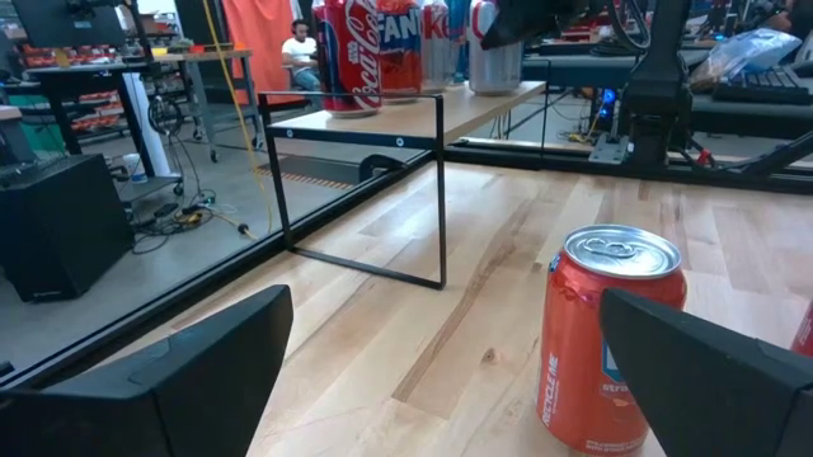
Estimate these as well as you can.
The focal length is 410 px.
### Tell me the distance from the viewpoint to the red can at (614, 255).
20.0 cm

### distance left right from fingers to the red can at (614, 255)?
8.9 cm to the right

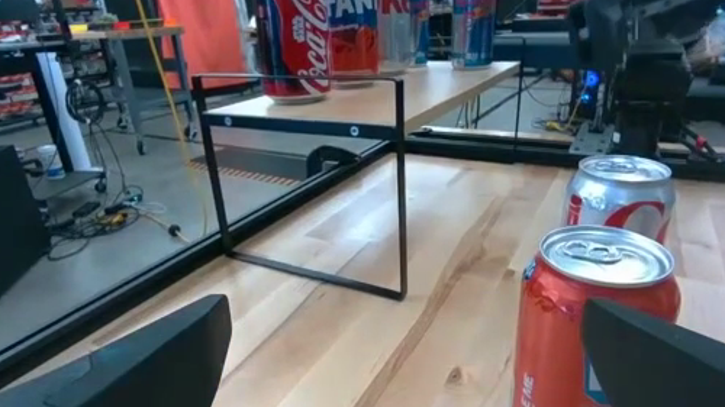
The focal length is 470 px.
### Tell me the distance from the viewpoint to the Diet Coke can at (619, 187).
28.5 cm

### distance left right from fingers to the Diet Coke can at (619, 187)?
14.4 cm to the right

